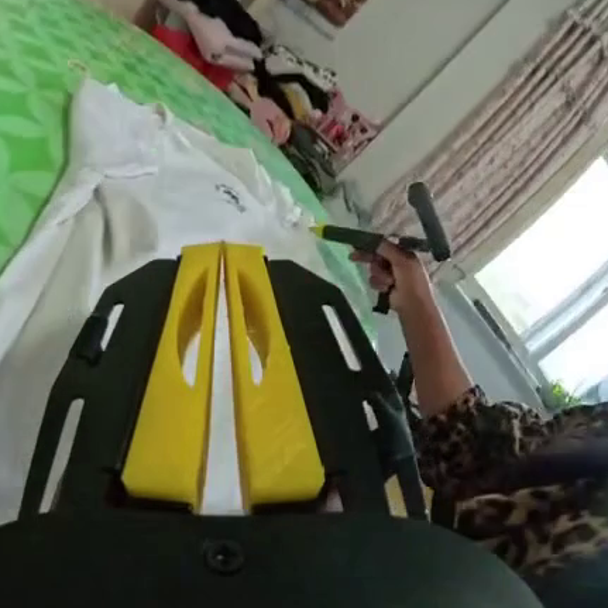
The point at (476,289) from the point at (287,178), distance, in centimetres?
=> It's about 213.6 cm.
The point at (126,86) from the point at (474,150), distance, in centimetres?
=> It's about 202.9 cm.
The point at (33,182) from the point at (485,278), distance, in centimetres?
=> It's about 294.2 cm.
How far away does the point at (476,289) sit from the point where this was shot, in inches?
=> Roughly 105.2 in from the viewpoint.
